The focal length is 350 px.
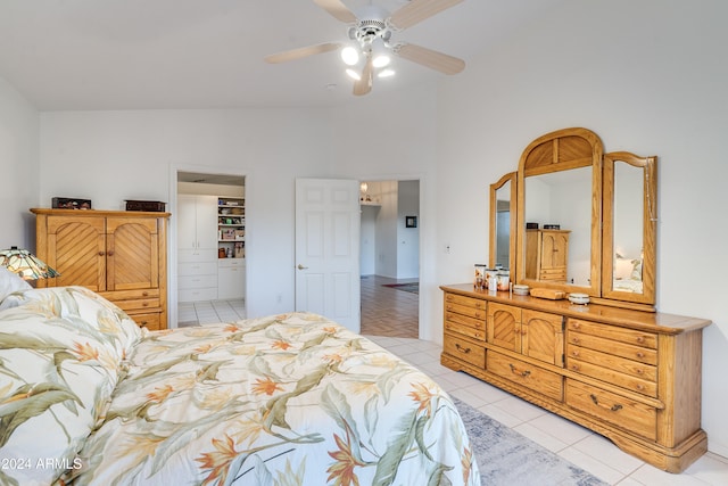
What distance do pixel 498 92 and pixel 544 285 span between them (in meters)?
1.86

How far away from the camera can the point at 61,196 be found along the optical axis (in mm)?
3510

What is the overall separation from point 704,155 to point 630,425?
5.39ft

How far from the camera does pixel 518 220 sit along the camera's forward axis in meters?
3.16

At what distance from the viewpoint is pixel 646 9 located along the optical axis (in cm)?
231

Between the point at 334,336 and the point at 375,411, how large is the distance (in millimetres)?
788

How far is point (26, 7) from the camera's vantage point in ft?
6.33

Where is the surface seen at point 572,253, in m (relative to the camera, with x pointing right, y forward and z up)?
(1.63, 2.73, -0.08)

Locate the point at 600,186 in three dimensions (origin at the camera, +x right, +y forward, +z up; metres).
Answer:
(1.71, 2.53, 0.41)

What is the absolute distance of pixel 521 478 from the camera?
1.80 meters

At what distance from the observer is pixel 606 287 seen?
2.50 m

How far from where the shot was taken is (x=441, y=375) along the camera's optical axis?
10.5 feet

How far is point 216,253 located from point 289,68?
13.7 feet

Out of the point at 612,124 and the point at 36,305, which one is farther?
the point at 612,124

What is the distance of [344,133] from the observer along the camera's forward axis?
187 inches

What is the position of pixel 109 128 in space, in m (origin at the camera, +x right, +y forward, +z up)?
(-2.69, 3.71, 1.21)

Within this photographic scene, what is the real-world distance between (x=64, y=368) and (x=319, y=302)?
3514 millimetres

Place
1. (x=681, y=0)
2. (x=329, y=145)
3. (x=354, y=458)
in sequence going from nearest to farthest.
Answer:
(x=354, y=458) → (x=681, y=0) → (x=329, y=145)

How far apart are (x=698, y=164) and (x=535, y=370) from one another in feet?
5.44

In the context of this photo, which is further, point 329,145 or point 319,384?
point 329,145

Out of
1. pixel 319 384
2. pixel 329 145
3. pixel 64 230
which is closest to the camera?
pixel 319 384

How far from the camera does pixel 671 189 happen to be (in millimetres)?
2207

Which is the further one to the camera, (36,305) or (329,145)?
(329,145)
